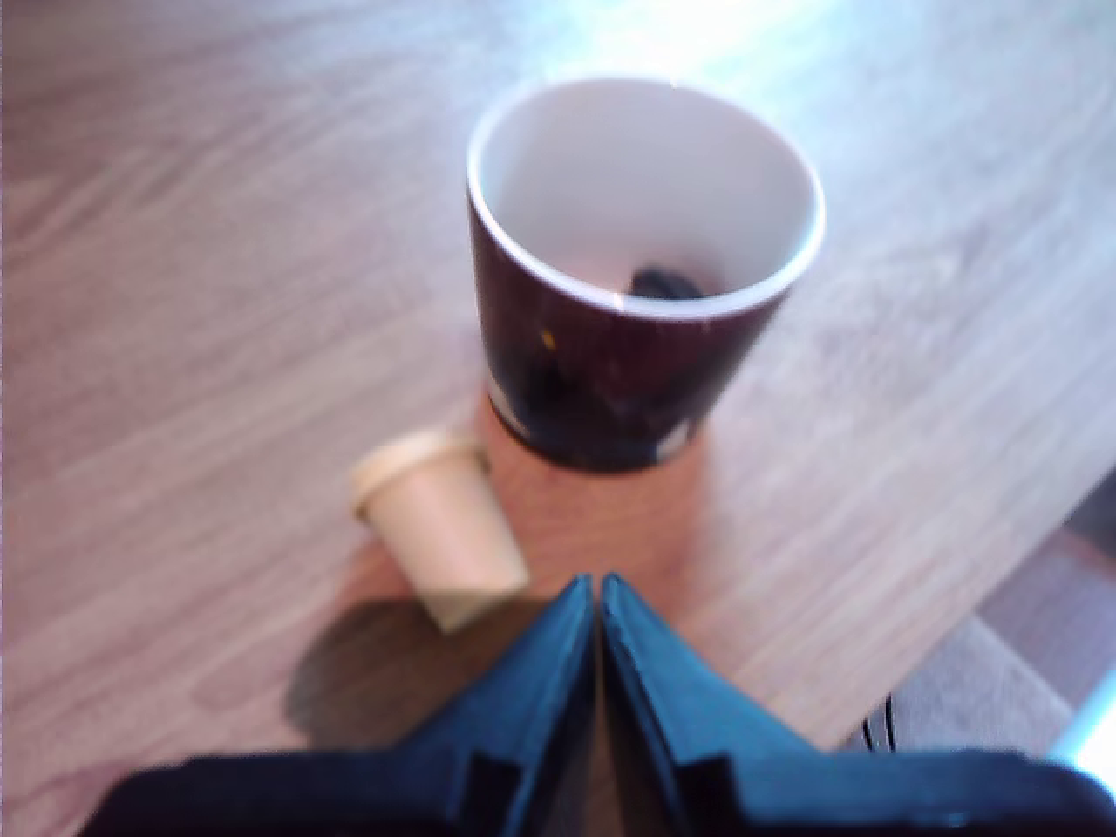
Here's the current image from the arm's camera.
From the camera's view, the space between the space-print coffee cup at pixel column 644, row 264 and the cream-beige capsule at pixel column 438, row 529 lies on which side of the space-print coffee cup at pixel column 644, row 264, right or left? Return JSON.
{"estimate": "left"}

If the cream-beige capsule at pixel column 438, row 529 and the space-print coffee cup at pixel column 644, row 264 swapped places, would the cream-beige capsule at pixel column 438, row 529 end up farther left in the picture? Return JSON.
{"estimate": "no"}

